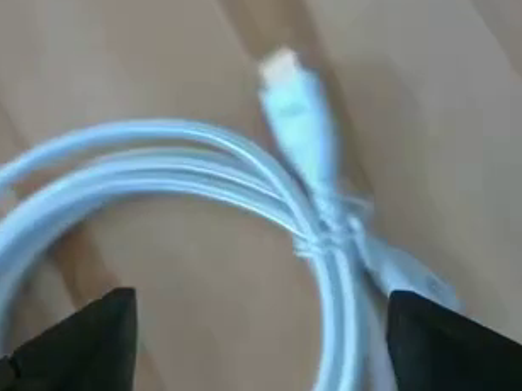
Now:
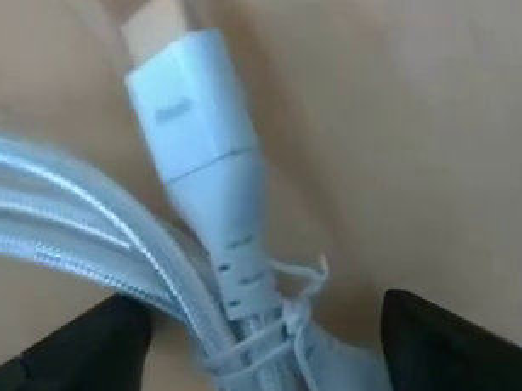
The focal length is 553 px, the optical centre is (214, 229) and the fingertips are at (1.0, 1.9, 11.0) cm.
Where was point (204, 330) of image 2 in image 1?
[306, 226]
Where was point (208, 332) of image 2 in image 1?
[308, 227]
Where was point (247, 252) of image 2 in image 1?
[330, 185]
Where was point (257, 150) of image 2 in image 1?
[339, 134]
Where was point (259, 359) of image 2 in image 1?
[337, 241]
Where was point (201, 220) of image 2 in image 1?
[306, 169]
